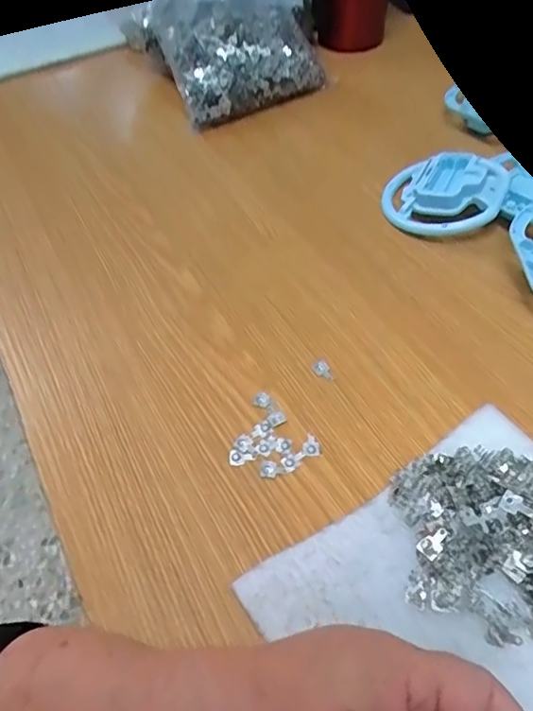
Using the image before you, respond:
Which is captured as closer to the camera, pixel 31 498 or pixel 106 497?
pixel 106 497

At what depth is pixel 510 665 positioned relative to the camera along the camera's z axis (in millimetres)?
245

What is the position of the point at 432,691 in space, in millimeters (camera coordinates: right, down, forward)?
(59, 119, 191)

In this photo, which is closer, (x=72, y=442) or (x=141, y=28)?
(x=72, y=442)

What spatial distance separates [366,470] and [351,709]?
160 millimetres

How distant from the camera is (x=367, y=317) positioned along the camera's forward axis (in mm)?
404

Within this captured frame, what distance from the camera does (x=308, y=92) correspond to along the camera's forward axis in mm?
632

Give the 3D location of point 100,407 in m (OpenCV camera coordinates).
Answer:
(-0.110, 0.034, 0.357)

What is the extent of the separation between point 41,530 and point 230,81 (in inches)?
39.43

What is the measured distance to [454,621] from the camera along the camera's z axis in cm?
25.7

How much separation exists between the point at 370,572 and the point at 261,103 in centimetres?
51.6

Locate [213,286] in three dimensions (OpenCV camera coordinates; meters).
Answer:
(-0.043, -0.056, 0.434)

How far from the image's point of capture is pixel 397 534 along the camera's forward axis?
28.2 cm

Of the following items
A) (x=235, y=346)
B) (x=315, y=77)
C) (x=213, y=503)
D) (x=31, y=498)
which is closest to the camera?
(x=213, y=503)

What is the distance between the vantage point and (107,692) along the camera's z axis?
0.183 m

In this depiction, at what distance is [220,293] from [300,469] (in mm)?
169

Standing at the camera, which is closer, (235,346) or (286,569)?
(286,569)

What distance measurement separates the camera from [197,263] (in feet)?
1.485

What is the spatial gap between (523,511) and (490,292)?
0.189m

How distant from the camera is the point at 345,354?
0.377 meters

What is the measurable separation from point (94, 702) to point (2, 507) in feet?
4.042

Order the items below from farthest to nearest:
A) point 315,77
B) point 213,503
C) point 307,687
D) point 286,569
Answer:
point 315,77 > point 213,503 > point 286,569 > point 307,687

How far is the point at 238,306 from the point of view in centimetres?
41.5
